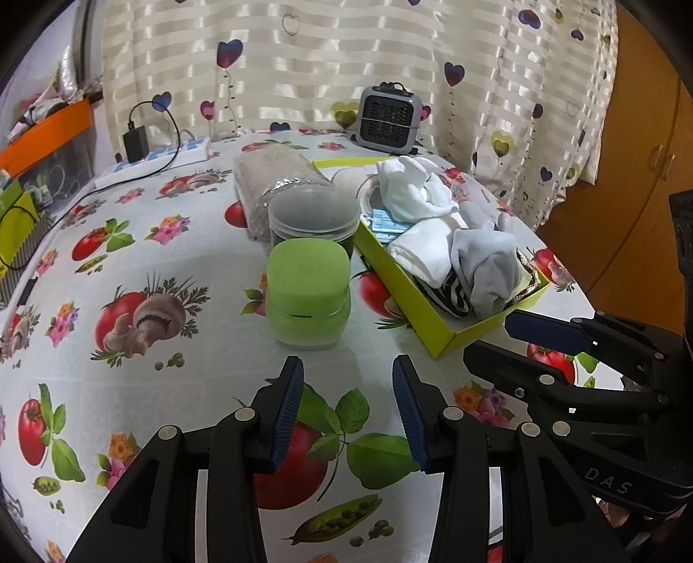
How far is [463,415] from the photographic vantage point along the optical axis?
0.074m

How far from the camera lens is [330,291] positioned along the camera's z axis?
14.0 cm

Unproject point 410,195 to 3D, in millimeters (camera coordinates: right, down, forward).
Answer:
(52, -79, 200)

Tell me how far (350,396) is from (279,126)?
589 mm

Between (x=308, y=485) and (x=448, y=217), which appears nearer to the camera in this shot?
(x=308, y=485)

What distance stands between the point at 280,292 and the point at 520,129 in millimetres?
807

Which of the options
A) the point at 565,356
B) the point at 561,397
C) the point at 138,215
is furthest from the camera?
the point at 138,215

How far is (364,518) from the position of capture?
0.110 metres

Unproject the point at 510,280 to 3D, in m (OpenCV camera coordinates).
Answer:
(0.126, -0.011, 0.177)

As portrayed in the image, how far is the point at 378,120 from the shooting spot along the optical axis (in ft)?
1.393

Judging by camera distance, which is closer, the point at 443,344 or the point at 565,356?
the point at 443,344

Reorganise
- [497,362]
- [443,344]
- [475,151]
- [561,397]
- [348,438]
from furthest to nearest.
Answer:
[475,151]
[443,344]
[348,438]
[497,362]
[561,397]

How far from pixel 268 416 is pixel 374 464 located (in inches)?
3.63

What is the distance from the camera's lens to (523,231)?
1.073 feet

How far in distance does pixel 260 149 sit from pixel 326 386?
25.4 centimetres

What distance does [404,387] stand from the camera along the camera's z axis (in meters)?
0.096

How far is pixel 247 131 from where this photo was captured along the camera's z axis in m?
0.498

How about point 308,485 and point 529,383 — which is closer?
point 529,383

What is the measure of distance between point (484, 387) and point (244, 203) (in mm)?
268

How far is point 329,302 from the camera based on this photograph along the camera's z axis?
0.143 m

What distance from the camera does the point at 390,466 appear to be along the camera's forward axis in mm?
133

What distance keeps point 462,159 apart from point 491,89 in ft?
0.685

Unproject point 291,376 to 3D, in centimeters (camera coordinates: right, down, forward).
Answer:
(-2.2, 3.3, 10.2)
